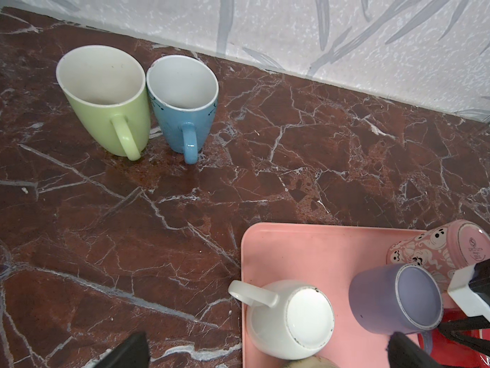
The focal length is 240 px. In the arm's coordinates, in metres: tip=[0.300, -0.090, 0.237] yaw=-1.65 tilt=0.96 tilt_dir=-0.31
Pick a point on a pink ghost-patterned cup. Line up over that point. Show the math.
Pink ghost-patterned cup: pixel (456, 245)
Spot straight below the gripper: (213, 338)
Gap right in the picture ≈ 0.283 m
Gap up in the picture ≈ 0.100 m
Picture right, in the arm's axes = (cos(yaw), sin(yaw)) = (cos(-1.65), sin(-1.65)) = (-0.079, -0.997)
Picture up, in the arm's axes = (-sin(yaw), cos(yaw)) = (0.997, -0.079)
Move = gap right × picture right + gap up × picture up = 0.283 × (-0.079, -0.997) + 0.100 × (0.997, -0.079) = (0.077, -0.290) m
Goal = tip + move = (0.300, -0.090) + (0.077, -0.290) = (0.377, -0.380) m
Length of the move = √(0.077² + (-0.290)²) = 0.300 m
Already lined up (within 0.02 m)? 0.300 ≥ 0.02, so no
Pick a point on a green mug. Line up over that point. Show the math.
Green mug: pixel (99, 74)
Spot straight below the gripper: (213, 338)
Gap right in the picture ≈ -0.172 m
Gap up in the picture ≈ 0.267 m
Picture right, in the arm's axes = (cos(yaw), sin(yaw)) = (cos(-1.65), sin(-1.65)) = (-0.079, -0.997)
Picture up, in the arm's axes = (-sin(yaw), cos(yaw)) = (0.997, -0.079)
Move = gap right × picture right + gap up × picture up = -0.172 × (-0.079, -0.997) + 0.267 × (0.997, -0.079) = (0.280, 0.150) m
Goal = tip + move = (0.300, -0.090) + (0.280, 0.150) = (0.580, 0.060) m
Length of the move = √(0.280² + 0.150²) = 0.318 m
Already lined up (within 0.02 m)? 0.318 ≥ 0.02, so no
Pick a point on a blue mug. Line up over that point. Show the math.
Blue mug: pixel (181, 80)
Spot straight below the gripper: (213, 338)
Gap right in the picture ≈ -0.081 m
Gap up in the picture ≈ 0.291 m
Picture right, in the arm's axes = (cos(yaw), sin(yaw)) = (cos(-1.65), sin(-1.65)) = (-0.079, -0.997)
Picture up, in the arm's axes = (-sin(yaw), cos(yaw)) = (0.997, -0.079)
Move = gap right × picture right + gap up × picture up = -0.081 × (-0.079, -0.997) + 0.291 × (0.997, -0.079) = (0.297, 0.058) m
Goal = tip + move = (0.300, -0.090) + (0.297, 0.058) = (0.597, -0.032) m
Length of the move = √(0.297² + 0.058²) = 0.303 m
Already lined up (within 0.02 m)? 0.303 ≥ 0.02, so no
